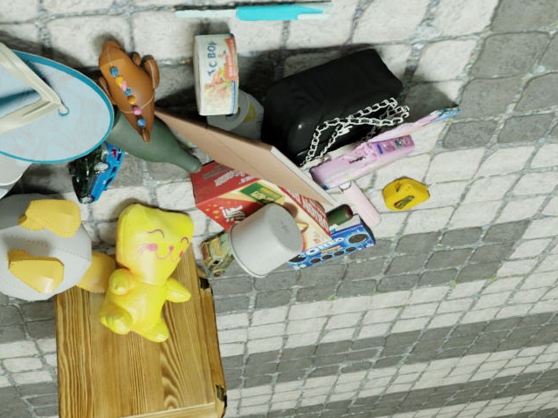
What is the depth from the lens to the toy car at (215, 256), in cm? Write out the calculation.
Edges: (212, 236), (221, 275)
Real size across the view ≈ 6.3 cm
Size in the image = √((221 - 212)² + (275 - 236)²) = 40 px
Focal length ≈ 800 px
Depth = focal length × real size / size in the image = 800 × 6.3 / 40 = 126.0 cm
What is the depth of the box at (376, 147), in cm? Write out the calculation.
Edges: (314, 180), (459, 109)
Real size across the view ≈ 20.3 cm
Size in the image = √((459 - 314)² + (180 - 109)²) = 161 px
Depth = focal length × real size / size in the image = 800 × 20.3 / 161 = 100.9 cm
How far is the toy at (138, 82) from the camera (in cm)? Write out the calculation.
Edges: (106, 41), (149, 141)
Real size across the view ≈ 11.7 cm
Size in the image = √((149 - 106)² + (141 - 41)²) = 109 px
Depth = focal length × real size / size in the image = 800 × 11.7 / 109 = 85.9 cm
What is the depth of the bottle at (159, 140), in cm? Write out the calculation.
Edges: (107, 136), (201, 163)
Real size across the view ≈ 12.0 cm
Size in the image = √((201 - 107)² + (163 - 136)²) = 98 px
Depth = focal length × real size / size in the image = 800 × 12.0 / 98 = 98.0 cm
